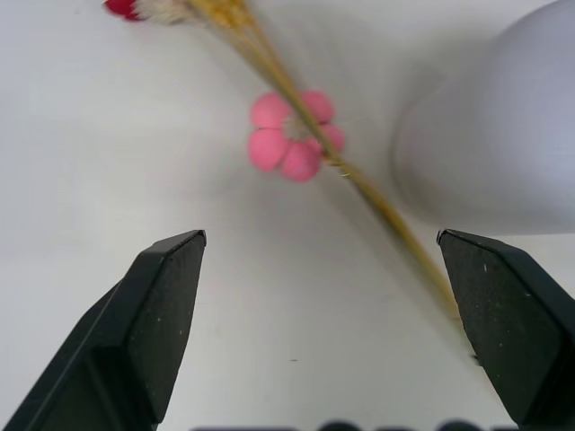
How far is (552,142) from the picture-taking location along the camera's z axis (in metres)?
0.10

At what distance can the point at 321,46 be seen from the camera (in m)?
0.18

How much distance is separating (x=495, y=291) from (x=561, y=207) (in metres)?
0.05

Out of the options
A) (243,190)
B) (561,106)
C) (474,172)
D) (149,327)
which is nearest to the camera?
(149,327)

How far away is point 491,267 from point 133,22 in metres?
0.18

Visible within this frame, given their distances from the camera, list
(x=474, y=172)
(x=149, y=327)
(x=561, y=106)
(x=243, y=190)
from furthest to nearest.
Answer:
(x=243, y=190)
(x=474, y=172)
(x=561, y=106)
(x=149, y=327)

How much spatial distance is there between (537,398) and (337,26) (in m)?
0.18

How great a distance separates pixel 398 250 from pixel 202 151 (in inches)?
4.21

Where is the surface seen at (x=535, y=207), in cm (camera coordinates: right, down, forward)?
(7.6, -0.3, 10.7)

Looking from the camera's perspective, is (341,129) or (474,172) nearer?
(474,172)

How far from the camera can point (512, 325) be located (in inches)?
2.78

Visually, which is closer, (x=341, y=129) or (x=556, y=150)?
(x=556, y=150)

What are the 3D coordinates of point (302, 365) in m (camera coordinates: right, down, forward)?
(0.007, 0.069, 0.164)

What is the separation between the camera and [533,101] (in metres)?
0.10

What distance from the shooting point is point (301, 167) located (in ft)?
0.57

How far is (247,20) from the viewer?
17.5 cm

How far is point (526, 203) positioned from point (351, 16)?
13.1 cm

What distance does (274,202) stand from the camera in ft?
0.56

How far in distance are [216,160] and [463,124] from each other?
0.11 metres

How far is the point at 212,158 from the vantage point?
0.561 ft

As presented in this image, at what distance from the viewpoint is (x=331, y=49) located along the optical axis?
7.09 inches

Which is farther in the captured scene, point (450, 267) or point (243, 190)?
point (243, 190)

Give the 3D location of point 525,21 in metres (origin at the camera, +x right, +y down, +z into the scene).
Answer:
(0.076, -0.063, 0.112)
